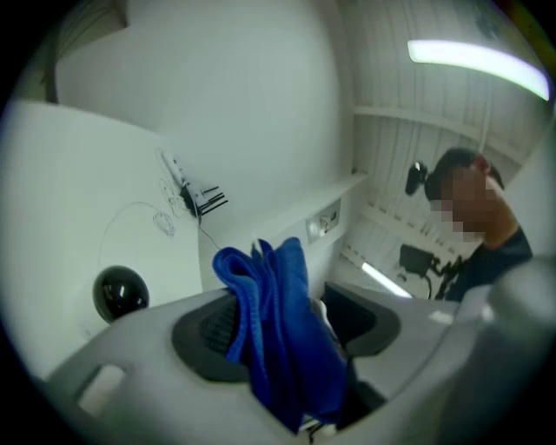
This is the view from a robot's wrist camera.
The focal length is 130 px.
| farther target (the spot at pixel (295,183), the spot at pixel (362,263)) | spot at pixel (362,263) |
| the spot at pixel (167,225) to the spot at pixel (228,108) straight line (inches) | 32.4 |
| the spot at pixel (285,116) z-depth (inches) | 35.9 |
| farther from lens, the spot at pixel (368,243) or the spot at pixel (167,225) | spot at pixel (368,243) |
